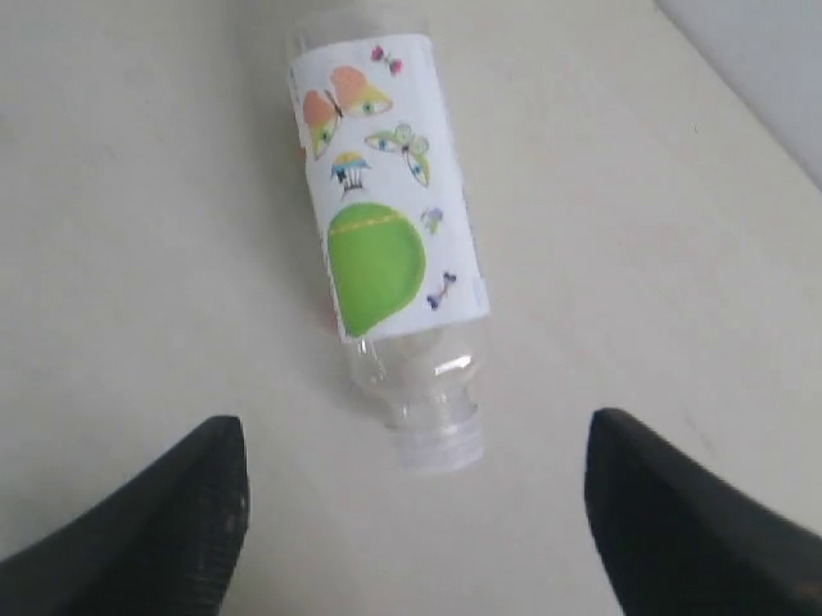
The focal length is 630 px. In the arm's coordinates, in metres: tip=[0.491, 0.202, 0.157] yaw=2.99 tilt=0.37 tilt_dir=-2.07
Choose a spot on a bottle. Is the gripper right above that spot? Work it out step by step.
Bottle: at (383, 173)
Going straight down, the gripper lands at: (362, 364)
Offset right in the image ≈ 0.006 m
Offset up in the image ≈ 0.075 m
Image right, in the arm's axes = (cos(yaw), sin(yaw)) = (cos(2.99), sin(2.99)) = (-0.989, 0.151)
Image up, in the arm's axes = (-sin(yaw), cos(yaw)) = (-0.151, -0.989)
Move = offset right * image right + offset up * image up = 0.006 * (-0.989, 0.151) + 0.075 * (-0.151, -0.989) = (-0.017, -0.073) m
New position = tip + move = (0.491, 0.202) + (-0.017, -0.073) = (0.474, 0.129) m
Length of the move = sqrt((-0.017)^2 + (-0.073)^2) = 0.075 m
Lined up (within 0.02 m)? 0.075 >= 0.02, so no
